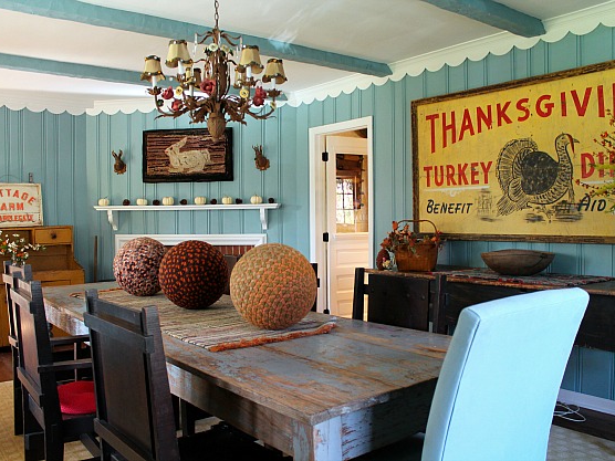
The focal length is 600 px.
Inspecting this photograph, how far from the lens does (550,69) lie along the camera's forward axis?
3688 mm

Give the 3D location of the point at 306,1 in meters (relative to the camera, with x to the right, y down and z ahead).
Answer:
(0.00, -1.28, 3.35)

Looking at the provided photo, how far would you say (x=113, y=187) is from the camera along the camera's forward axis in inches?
243

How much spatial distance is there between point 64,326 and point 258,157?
3.52 meters

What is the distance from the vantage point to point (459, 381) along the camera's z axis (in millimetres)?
1172

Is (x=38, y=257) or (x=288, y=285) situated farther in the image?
(x=38, y=257)

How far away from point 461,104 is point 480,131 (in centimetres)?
25

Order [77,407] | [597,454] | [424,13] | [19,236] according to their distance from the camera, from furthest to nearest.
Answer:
[19,236] → [424,13] → [597,454] → [77,407]

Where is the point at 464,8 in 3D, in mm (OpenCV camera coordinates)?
(820, -1165, 3138)

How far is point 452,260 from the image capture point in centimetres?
427

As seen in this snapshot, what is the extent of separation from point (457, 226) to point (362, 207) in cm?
203

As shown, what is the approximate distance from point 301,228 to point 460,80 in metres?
2.16

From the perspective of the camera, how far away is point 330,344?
1.80 metres

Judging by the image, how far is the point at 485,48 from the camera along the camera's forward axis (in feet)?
13.2

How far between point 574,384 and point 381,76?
8.66ft

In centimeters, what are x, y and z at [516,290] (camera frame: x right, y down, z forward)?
(112, 32, 320)

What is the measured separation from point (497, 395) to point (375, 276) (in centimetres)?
125

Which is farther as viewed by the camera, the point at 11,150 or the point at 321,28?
the point at 11,150

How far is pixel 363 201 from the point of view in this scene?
6143mm

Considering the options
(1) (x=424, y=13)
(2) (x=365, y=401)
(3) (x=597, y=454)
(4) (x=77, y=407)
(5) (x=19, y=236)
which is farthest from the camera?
(5) (x=19, y=236)

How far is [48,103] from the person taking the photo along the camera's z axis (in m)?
5.94

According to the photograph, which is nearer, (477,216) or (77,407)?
(77,407)

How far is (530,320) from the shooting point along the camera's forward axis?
1.26 m
